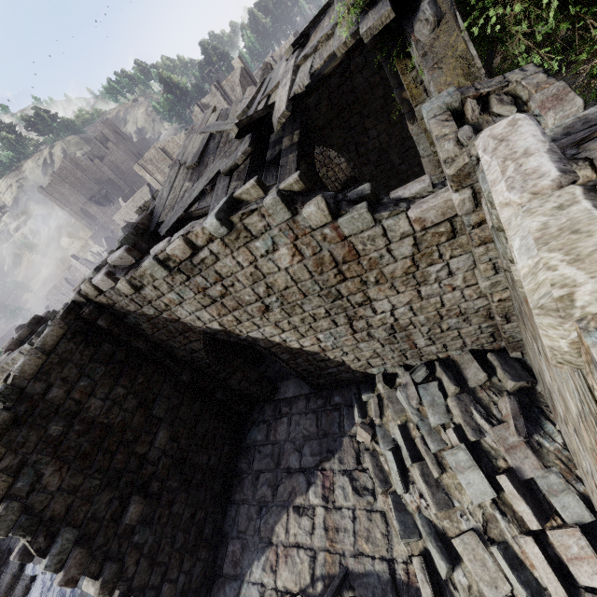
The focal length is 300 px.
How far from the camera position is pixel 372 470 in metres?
7.14

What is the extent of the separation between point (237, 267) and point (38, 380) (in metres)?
5.32

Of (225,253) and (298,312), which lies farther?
(298,312)

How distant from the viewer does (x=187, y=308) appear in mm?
7328

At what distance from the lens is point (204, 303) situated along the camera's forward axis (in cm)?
708

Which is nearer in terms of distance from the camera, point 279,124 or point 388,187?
point 279,124

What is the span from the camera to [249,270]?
6.07 metres

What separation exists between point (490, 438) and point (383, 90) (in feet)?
39.6

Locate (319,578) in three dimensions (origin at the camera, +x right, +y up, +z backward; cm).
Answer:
(48, -639, -680)

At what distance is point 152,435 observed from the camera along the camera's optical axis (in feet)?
27.5

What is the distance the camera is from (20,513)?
5.94m

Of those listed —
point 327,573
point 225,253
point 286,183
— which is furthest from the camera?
point 327,573

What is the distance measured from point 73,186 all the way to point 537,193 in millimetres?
87224

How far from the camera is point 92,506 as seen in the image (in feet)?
22.5

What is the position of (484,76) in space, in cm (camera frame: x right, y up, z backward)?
(302, 361, -484)

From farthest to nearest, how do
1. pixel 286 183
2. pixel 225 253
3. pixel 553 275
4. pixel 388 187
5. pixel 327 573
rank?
pixel 388 187, pixel 327 573, pixel 225 253, pixel 286 183, pixel 553 275

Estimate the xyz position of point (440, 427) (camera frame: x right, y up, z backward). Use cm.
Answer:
(302, -274, -633)

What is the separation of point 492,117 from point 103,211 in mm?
74235

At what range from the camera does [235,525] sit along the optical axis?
8906 millimetres

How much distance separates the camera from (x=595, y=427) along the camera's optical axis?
1.40m

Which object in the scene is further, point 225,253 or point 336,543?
point 336,543

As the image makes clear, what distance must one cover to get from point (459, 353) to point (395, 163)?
9.63 metres

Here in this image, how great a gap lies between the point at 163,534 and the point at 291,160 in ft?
34.9
